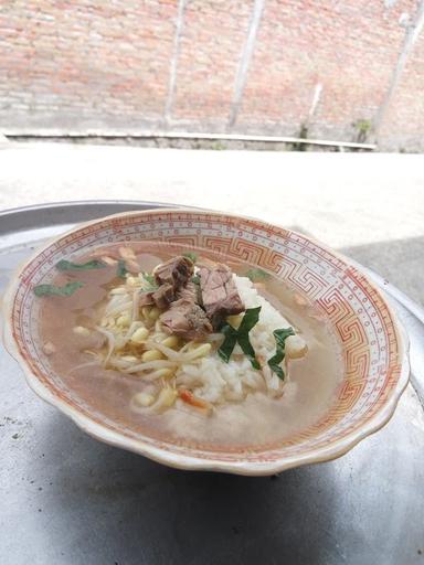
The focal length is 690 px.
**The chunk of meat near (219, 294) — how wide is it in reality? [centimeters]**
1.6 cm

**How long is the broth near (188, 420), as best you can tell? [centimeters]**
13.0 cm

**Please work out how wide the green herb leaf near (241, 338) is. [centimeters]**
1.8 cm

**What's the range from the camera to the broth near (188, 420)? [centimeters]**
28.3 cm

